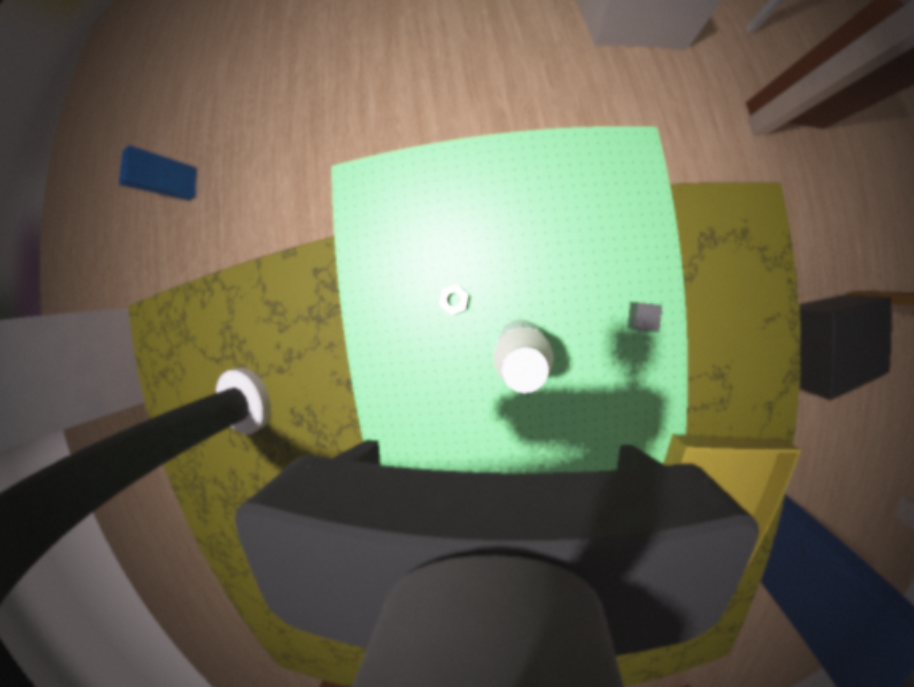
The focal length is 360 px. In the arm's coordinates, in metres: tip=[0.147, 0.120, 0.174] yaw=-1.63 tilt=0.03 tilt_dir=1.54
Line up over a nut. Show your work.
Nut: at (446, 296)
Going straight down, the gripper lands at: (507, 360)
Gap right in the image ≈ -0.063 m
Gap up in the image ≈ 0.068 m
Image right, in the arm's axes = (cos(yaw), sin(yaw)) = (cos(-1.63), sin(-1.63)) = (-0.059, -0.998)
Image up, in the arm's axes = (-sin(yaw), cos(yaw)) = (0.998, -0.059)
Move = gap right × image right + gap up × image up = -0.063 × (-0.059, -0.998) + 0.068 × (0.998, -0.059) = (0.072, 0.059) m
New position = tip + move = (0.147, 0.120) + (0.072, 0.059) = (0.219, 0.179) m
Distance to move = √(0.072² + 0.059²) = 0.093 m
Already lined up (within 0.02 m)? 0.093 ≥ 0.02, so no
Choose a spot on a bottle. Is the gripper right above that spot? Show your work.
Bottle: at (523, 360)
Going straight down, the gripper lands at: (507, 360)
Gap right in the image ≈ 0.012 m
Gap up in the image ≈ 0.028 m
Image right, in the arm's axes = (cos(yaw), sin(yaw)) = (cos(-1.63), sin(-1.63)) = (-0.059, -0.998)
Image up, in the arm's axes = (-sin(yaw), cos(yaw)) = (0.998, -0.059)
Move = gap right × image right + gap up × image up = 0.012 × (-0.059, -0.998) + 0.028 × (0.998, -0.059) = (0.027, -0.014) m
New position = tip + move = (0.147, 0.120) + (0.027, -0.014) = (0.174, 0.106) m
Distance to move = √(0.027² + (-0.014)²) = 0.030 m
Lined up (within 0.02 m)? 0.030 ≥ 0.02, so no
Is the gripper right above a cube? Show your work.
Cube: at (645, 317)
Going straight down, the gripper lands at: (507, 360)
Gap right in the image ≈ 0.139 m
Gap up in the image ≈ 0.051 m
Image right, in the arm's axes = (cos(yaw), sin(yaw)) = (cos(-1.63), sin(-1.63)) = (-0.059, -0.998)
Image up, in the arm's axes = (-sin(yaw), cos(yaw)) = (0.998, -0.059)
Move = gap right × image right + gap up × image up = 0.139 × (-0.059, -0.998) + 0.051 × (0.998, -0.059) = (0.043, -0.142) m
New position = tip + move = (0.147, 0.120) + (0.043, -0.142) = (0.190, -0.022) m
Distance to move = √(0.043² + (-0.142)²) = 0.148 m
Lined up (within 0.02 m)? 0.148 ≥ 0.02, so no
